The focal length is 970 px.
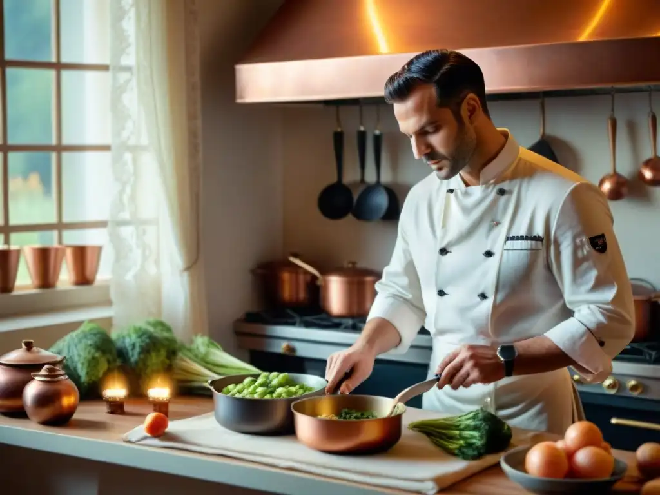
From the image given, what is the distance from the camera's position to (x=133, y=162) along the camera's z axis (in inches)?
134

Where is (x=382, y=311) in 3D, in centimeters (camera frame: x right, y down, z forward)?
(14, 17, 263)

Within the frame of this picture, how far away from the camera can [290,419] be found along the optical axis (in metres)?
2.20

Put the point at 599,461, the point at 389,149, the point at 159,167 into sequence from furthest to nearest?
1. the point at 389,149
2. the point at 159,167
3. the point at 599,461

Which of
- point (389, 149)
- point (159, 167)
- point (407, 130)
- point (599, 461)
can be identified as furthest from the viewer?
point (389, 149)

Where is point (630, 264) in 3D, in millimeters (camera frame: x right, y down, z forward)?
(1112, 63, 3574)

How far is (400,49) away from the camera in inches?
129

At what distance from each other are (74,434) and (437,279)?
1004mm

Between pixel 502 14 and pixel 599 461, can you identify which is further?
pixel 502 14

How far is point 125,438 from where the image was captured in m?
2.23

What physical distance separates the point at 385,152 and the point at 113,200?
122 centimetres

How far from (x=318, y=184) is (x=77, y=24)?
124 cm

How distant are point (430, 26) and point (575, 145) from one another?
78 cm

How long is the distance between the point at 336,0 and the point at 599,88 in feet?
3.35

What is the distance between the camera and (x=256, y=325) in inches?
150

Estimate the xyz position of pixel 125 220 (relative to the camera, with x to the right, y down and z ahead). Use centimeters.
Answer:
(-72, -9, 338)

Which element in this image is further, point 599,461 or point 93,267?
point 93,267

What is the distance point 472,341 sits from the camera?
253 centimetres

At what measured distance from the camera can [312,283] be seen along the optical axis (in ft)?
13.2

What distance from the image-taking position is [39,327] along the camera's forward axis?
10.3 ft

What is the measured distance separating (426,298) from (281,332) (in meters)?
1.19

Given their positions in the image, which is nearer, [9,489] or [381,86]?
[9,489]

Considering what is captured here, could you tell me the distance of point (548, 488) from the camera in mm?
1761
